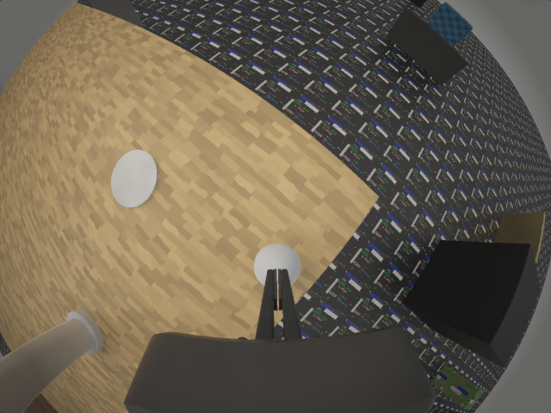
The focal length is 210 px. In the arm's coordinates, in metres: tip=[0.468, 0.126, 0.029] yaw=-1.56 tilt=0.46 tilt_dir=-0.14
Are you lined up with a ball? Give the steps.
Ball: pixel (276, 260)
Where the gripper would land: (273, 261)
Error right in the picture ≈ 0.004 m
Error up in the picture ≈ 0.002 m
Picture right, in the arm's axes = (cos(yaw), sin(yaw)) = (cos(-1.56), sin(-1.56)) = (0.011, -1.000)
Picture up, in the arm's axes = (-sin(yaw), cos(yaw)) = (1.000, 0.011)
Move = error right · picture right + error up · picture up = 0.004 · (0.011, -1.000) + 0.002 · (1.000, 0.011) = (0.002, -0.004) m
New position = tip + move = (0.468, 0.126) + (0.002, -0.004) = (0.470, 0.122) m
Length of the move = √(0.002² + (-0.004)²) = 0.004 m
Lined up (within 0.02 m)? 0.004 < 0.02, so yes
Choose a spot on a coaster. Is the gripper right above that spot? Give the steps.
Coaster: pixel (134, 178)
Where the gripper would land: (273, 261)
Error right in the picture ≈ -0.203 m
Error up in the picture ≈ 0.110 m
Picture right, in the arm's axes = (cos(yaw), sin(yaw)) = (cos(-1.56), sin(-1.56)) = (0.011, -1.000)
Picture up, in the arm's axes = (-sin(yaw), cos(yaw)) = (1.000, 0.011)
Move = error right · picture right + error up · picture up = -0.203 · (0.011, -1.000) + 0.110 · (1.000, 0.011) = (0.108, 0.204) m
New position = tip + move = (0.468, 0.126) + (0.108, 0.204) = (0.576, 0.330) m
Length of the move = √(0.108² + 0.204²) = 0.231 m
Lined up (within 0.02 m)? 0.231 ≥ 0.02, so no
